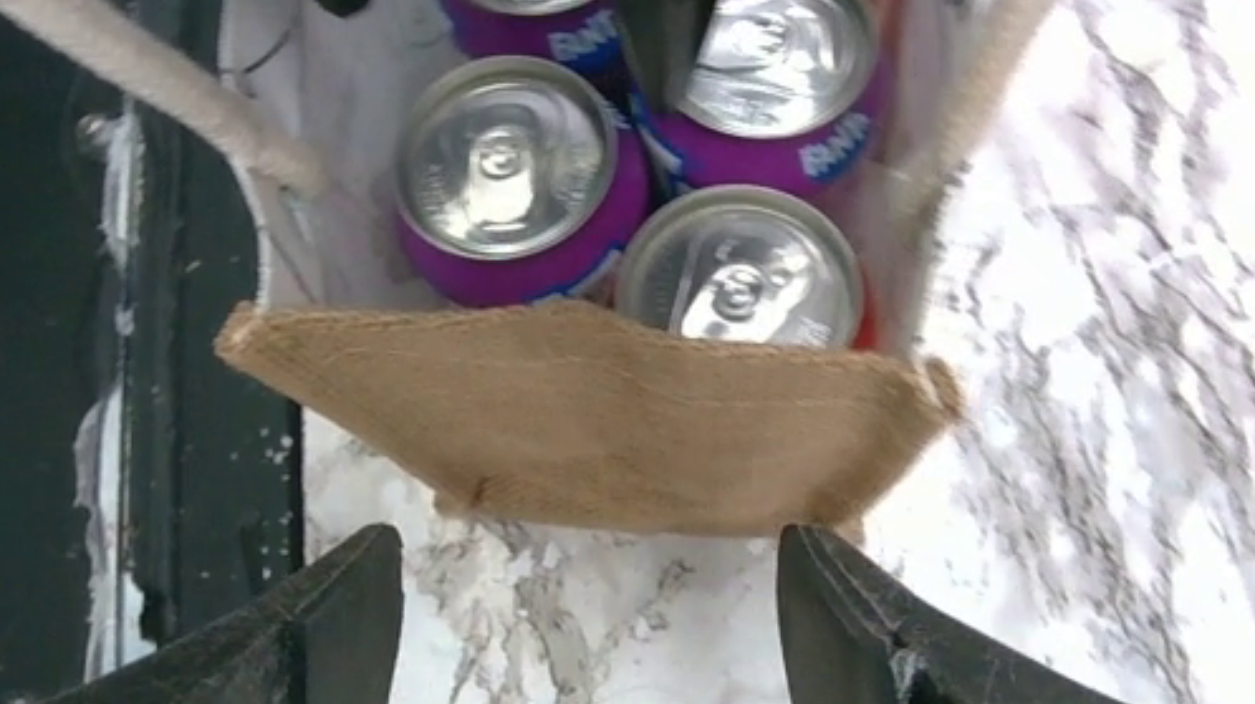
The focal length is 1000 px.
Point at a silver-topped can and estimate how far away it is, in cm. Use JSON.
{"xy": [736, 263], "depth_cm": 22.2}
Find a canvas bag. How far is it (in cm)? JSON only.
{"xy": [561, 415], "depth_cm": 22.4}
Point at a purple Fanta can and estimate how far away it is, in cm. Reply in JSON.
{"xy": [786, 102], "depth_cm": 23.3}
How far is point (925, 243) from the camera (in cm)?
18.6
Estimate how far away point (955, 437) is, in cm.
32.5
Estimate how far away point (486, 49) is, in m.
0.256
